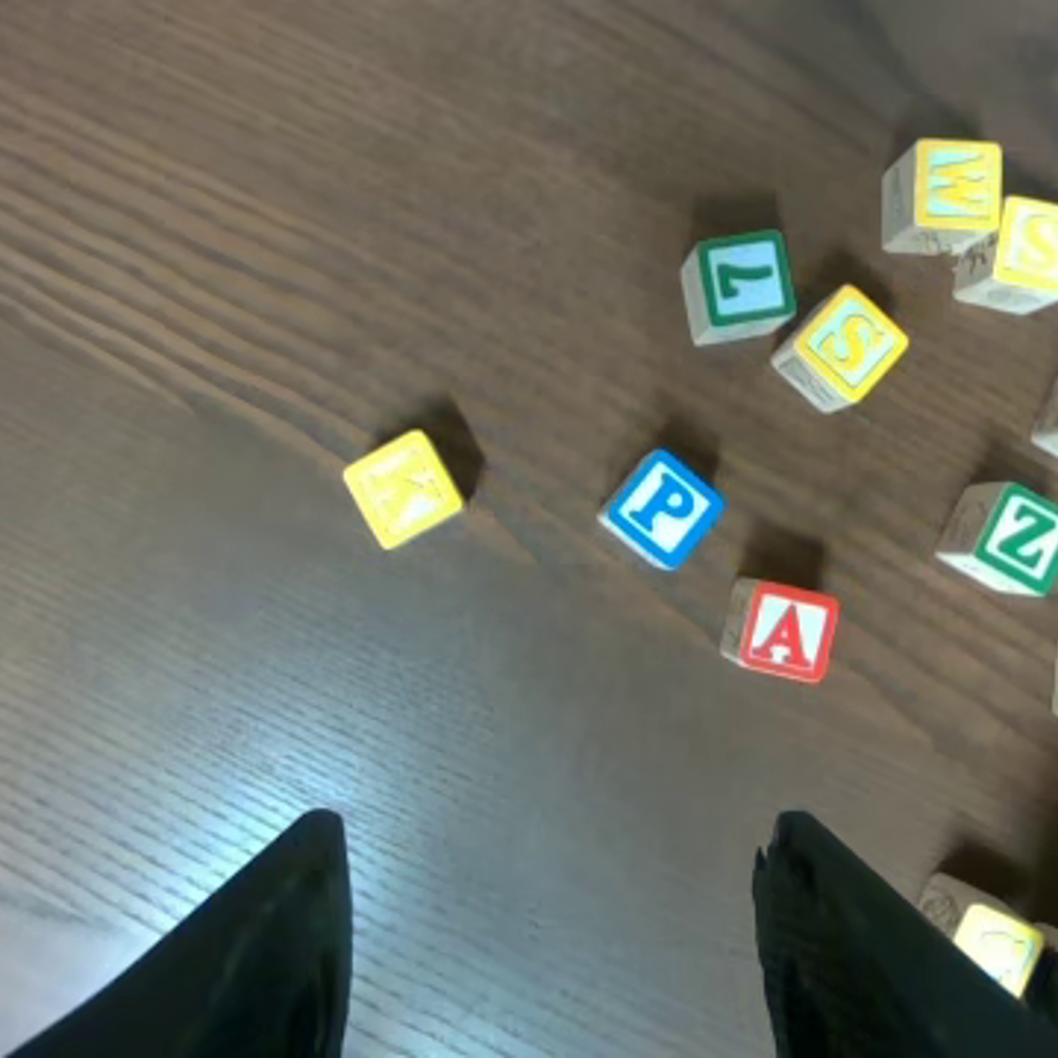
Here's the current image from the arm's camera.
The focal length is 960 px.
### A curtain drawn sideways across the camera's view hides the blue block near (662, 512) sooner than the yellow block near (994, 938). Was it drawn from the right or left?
Left

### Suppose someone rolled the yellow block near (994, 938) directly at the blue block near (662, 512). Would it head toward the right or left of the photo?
Left

